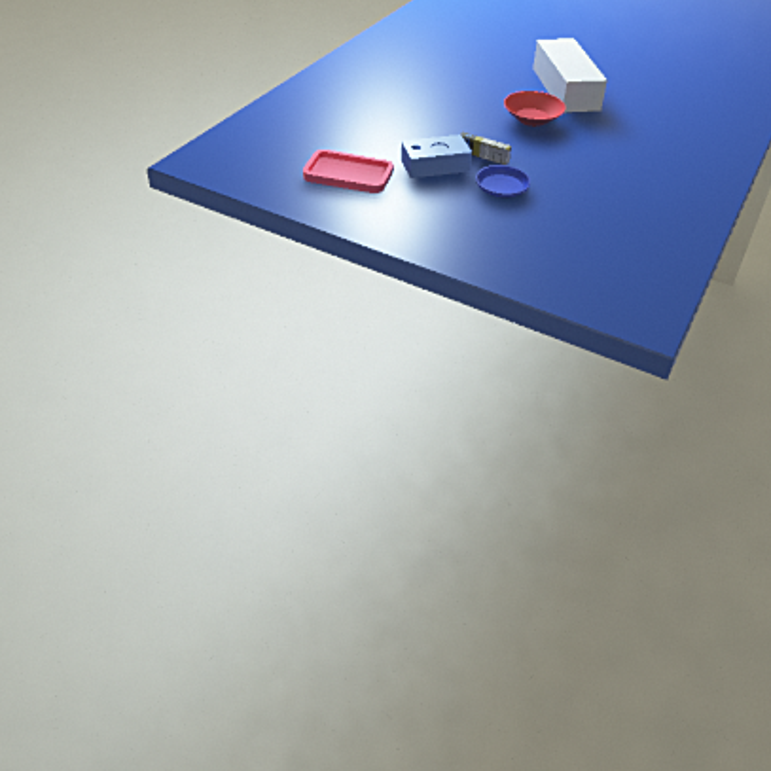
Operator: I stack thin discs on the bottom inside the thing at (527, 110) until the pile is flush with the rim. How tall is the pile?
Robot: ~1.8 centimetres.
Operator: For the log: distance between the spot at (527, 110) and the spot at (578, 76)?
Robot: ~8.4 centimetres.
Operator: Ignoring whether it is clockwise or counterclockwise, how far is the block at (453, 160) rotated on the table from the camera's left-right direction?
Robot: ~14°.
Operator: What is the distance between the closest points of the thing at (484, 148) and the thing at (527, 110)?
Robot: ~7.9 centimetres.
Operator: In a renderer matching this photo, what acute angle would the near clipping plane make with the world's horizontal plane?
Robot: ~44°.
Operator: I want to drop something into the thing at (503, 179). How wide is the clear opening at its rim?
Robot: ~6.2 centimetres.
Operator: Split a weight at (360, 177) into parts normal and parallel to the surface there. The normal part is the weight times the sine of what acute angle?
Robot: ~84°.
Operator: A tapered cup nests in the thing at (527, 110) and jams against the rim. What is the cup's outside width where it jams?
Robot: ~8.1 centimetres.
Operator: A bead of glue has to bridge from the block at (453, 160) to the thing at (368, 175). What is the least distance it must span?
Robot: ~1.6 centimetres.
